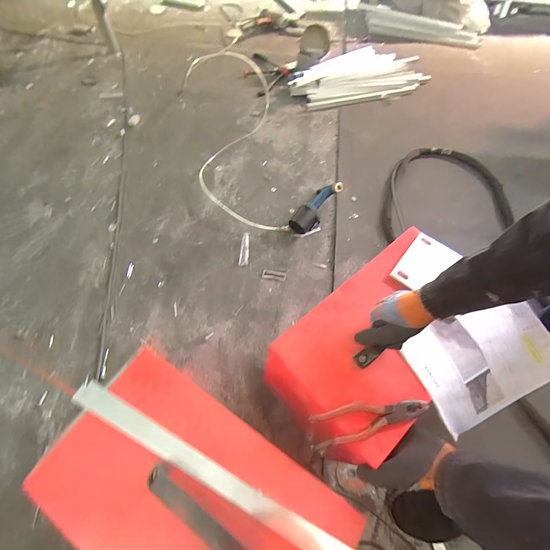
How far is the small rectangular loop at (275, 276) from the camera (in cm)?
103.4
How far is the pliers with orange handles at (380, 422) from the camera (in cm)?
47.3
